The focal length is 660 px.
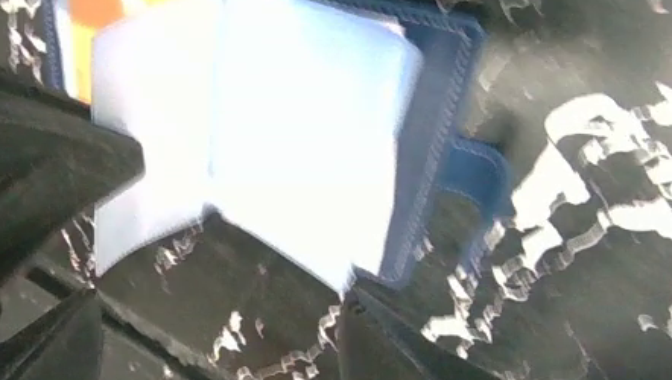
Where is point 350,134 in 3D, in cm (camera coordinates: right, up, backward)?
(0.4, 1.8, -22.0)

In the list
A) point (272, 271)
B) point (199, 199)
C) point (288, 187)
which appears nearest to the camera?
point (288, 187)

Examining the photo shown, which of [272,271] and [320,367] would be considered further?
[320,367]

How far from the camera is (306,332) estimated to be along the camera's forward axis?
11.82 inches

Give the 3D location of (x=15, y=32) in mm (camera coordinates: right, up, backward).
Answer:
(-132, 65, -256)

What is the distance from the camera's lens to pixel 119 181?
7.36 inches

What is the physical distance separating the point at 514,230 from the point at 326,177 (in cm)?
6.7

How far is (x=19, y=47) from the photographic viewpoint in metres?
0.260

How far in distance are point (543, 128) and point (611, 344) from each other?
0.294ft

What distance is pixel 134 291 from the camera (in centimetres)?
32.5

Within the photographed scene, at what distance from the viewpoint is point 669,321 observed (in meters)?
0.240

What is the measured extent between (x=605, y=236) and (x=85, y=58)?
7.54 inches

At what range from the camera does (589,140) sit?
213 millimetres

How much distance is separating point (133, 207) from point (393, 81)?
108 millimetres

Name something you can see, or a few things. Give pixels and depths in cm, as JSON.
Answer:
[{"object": "holder", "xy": [440, 49], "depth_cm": 20.7}, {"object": "sleeves", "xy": [295, 133], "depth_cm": 22.9}]

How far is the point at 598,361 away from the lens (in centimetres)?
25.8

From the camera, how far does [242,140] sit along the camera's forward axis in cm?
23.9

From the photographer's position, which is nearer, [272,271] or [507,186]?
[507,186]
